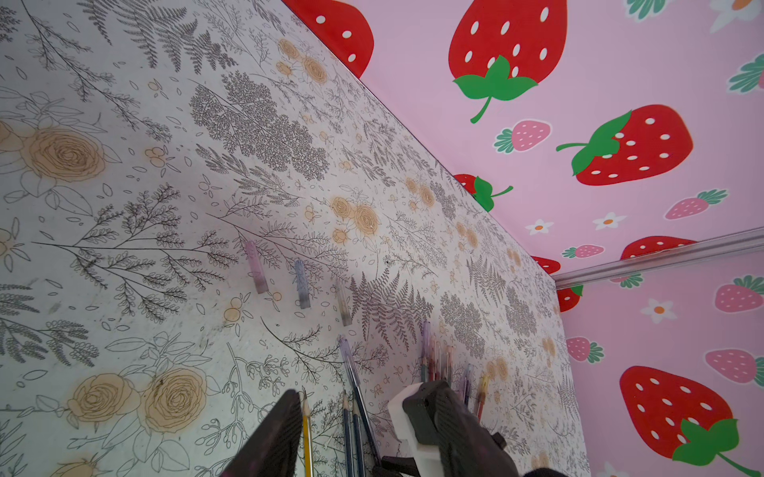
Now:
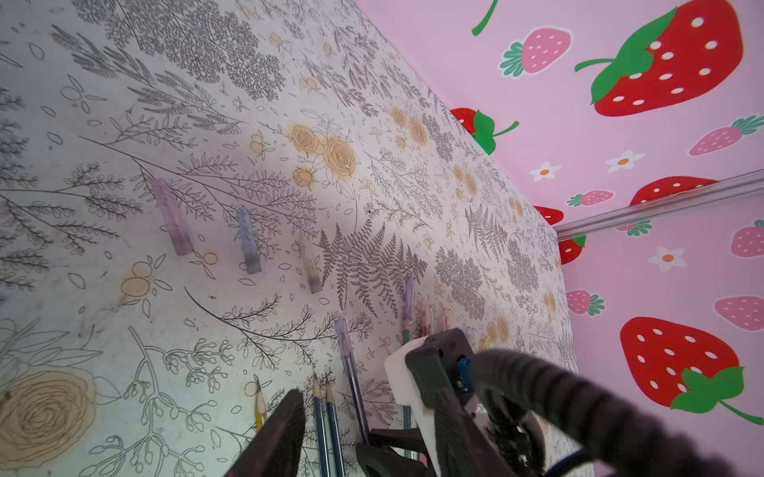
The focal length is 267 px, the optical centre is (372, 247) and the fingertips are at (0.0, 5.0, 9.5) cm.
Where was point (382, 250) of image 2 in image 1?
[397, 293]
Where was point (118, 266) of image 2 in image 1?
[223, 300]
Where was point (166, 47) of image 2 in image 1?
[256, 150]
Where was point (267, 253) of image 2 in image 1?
[313, 293]
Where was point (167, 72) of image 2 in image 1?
[256, 167]
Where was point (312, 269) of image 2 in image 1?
[344, 307]
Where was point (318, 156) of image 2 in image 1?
[350, 219]
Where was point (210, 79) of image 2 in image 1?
[281, 169]
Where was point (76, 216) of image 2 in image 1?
[202, 265]
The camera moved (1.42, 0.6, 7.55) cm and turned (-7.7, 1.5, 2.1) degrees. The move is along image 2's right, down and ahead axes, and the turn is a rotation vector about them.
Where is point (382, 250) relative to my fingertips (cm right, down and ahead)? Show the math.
Same point in image 1: (397, 293)
Lens distortion: small
With the camera's turn undone = (397, 293) rotated by (7.7, -1.5, -2.1) degrees = (391, 256)
Disparity in x = 391 − 382 = 9 px, too small to triangulate
Estimated depth ≈ 29.5 cm
Right of the camera = (x − centre x) × depth / focal length = (382 − 372) × 29.5 / 267 = 1.1 cm
Down from the camera = (y − centre y) × depth / focal length = (250 − 247) × 29.5 / 267 = 0.3 cm
Offset = (right, down, depth) − fingertips = (1.1, 0.3, 29.5) − (0.0, 5.0, 9.5) = (1.1, -4.7, 20.0) cm
Would closing now pinch that exact spot? no
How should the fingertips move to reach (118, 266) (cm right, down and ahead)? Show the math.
Same point in image 1: (223, 300)
Lens distortion: small
With the camera's turn undone = (223, 300) rotated by (7.7, -1.5, -2.1) degrees = (218, 269)
Disparity in x = 218 − 118 = 100 px
Pixels from centre = 218 − 372 = -154 px
Depth = (focal length × move right − pixels from centre × move ahead) / disparity = (267 × 1.42 − (-154) × 7.55) / 100 = (379.14 − (-1162.7)) / 100 = 1541.84 / 100 = 15.4 cm
Right of the camera = (x − centre x) × depth / focal length = (118 − 372) × 15.4 / 267 = -14.7 cm
Down from the camera = (y − centre y) × depth / focal length = (266 − 247) × 15.4 / 267 = 1.1 cm
Offset = (right, down, depth) − fingertips = (-14.7, 1.1, 15.4) − (0.0, 5.0, 9.5) = (-14.7, -3.9, 5.9) cm
Would closing now pinch that exact spot? no
